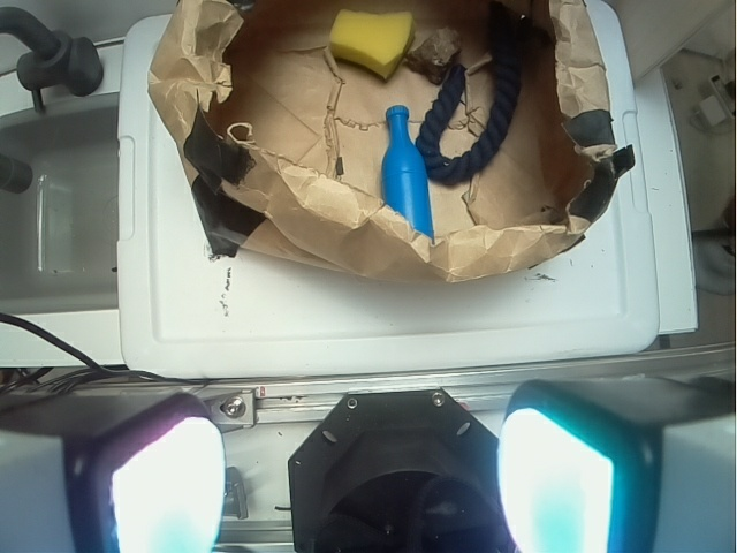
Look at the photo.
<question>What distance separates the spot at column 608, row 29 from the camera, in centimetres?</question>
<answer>Along the camera's viewing axis, the spot at column 608, row 29 is 28.8 cm out.</answer>
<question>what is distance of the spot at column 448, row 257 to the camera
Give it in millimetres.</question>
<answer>In camera coordinates, the spot at column 448, row 257 has a depth of 193 mm.</answer>
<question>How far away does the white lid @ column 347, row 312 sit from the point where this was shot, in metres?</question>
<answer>From the viewpoint of this photo, the white lid @ column 347, row 312 is 0.289 m away.</answer>
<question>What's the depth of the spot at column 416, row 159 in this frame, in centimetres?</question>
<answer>From where the picture was taken, the spot at column 416, row 159 is about 26.9 cm away.</answer>
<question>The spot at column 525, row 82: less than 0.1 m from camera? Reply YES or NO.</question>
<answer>NO</answer>
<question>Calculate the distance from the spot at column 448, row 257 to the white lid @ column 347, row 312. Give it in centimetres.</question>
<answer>The segment joining the spot at column 448, row 257 and the white lid @ column 347, row 312 has a length of 11.5 cm.</answer>
